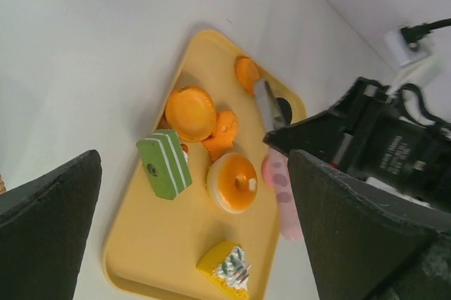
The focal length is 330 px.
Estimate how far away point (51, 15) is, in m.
0.31
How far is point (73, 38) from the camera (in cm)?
32.3
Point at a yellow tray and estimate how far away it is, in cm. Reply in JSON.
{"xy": [166, 231], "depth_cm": 35.2}
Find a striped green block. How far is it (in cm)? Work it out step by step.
Position in the image: (166, 168)
Opposite edges: (153, 132), (175, 197)
Apparent span = sqrt((175 - 153)^2 + (197 - 132)^2) = 69 px
True span: about 6.9 cm
Distance = focal length * true span / apparent span = 330 * 6.9 / 69 = 33.0 cm
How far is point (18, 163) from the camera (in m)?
0.28
